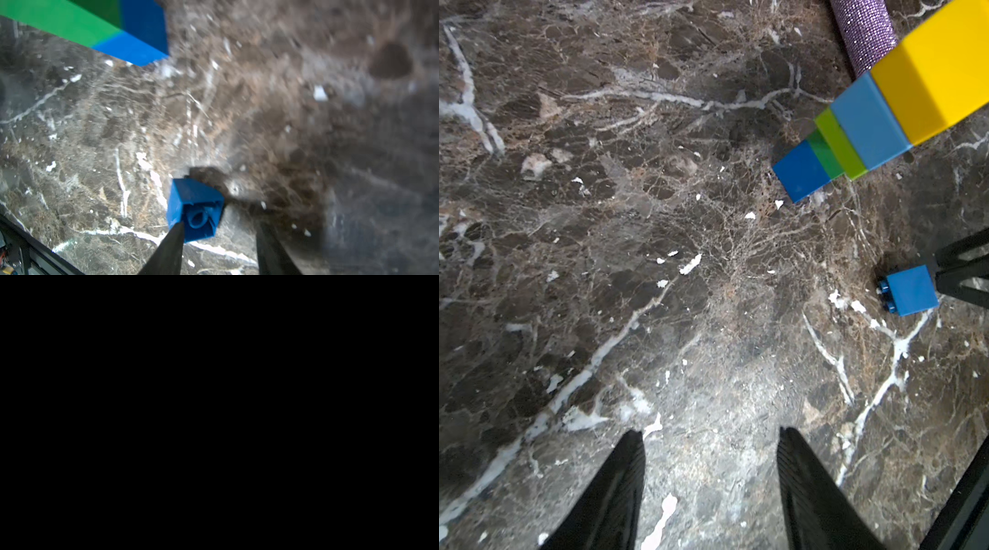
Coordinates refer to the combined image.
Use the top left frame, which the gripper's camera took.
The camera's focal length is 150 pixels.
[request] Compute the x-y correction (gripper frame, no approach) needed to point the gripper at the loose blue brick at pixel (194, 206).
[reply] Left: 0.016 meters / up: 0.001 meters.
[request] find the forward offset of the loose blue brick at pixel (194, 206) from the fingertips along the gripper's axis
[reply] 0.015 meters.
